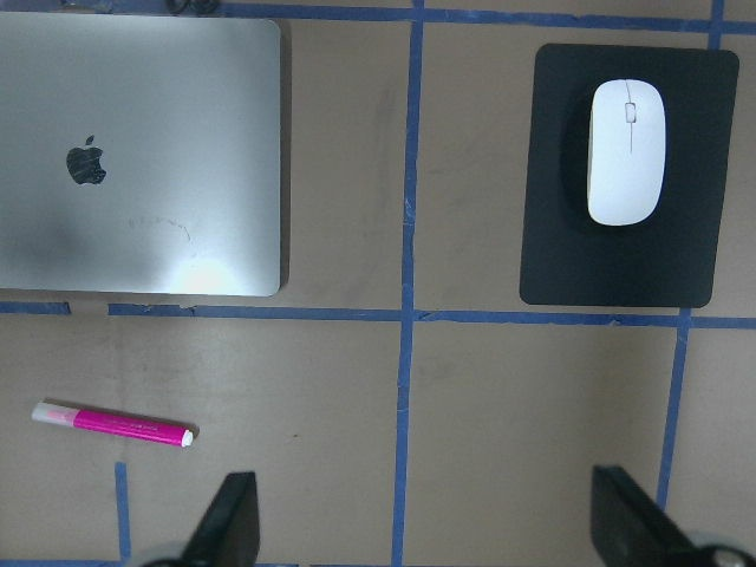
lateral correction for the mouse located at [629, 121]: right
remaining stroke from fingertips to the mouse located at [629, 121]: 27 centimeters
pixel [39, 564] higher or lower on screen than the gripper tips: lower
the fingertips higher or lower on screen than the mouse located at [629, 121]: lower
